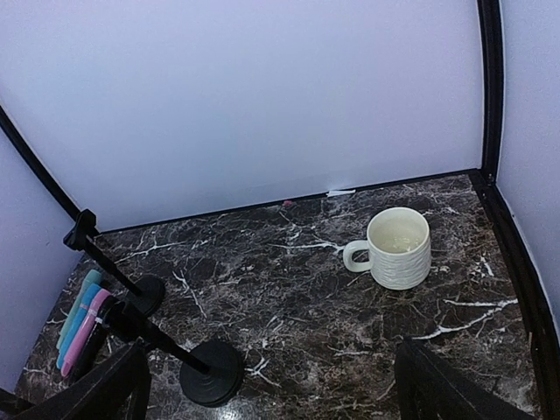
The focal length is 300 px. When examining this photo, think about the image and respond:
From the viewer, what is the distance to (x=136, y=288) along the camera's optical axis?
22.78 inches

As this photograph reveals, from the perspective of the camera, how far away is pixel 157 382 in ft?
1.429

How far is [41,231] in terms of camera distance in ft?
2.510

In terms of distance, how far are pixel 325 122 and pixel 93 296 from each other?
0.659 metres

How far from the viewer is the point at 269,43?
463mm

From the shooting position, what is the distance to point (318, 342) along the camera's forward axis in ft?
1.333

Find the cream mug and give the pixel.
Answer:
[398,248]

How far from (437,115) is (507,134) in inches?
5.71

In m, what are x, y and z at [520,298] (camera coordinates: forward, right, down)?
(0.317, 0.358, 0.127)

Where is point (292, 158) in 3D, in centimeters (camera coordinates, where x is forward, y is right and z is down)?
(62.5, 4.3, -10.9)

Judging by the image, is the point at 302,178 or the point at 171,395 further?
the point at 302,178

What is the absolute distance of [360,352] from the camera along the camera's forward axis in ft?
1.220

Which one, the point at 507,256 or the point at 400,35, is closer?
the point at 507,256

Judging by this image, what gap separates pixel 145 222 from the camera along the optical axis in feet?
2.854

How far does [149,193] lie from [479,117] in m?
0.815

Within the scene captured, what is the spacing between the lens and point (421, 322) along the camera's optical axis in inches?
14.41

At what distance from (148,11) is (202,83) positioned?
18.2 centimetres

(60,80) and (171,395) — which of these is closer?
(171,395)
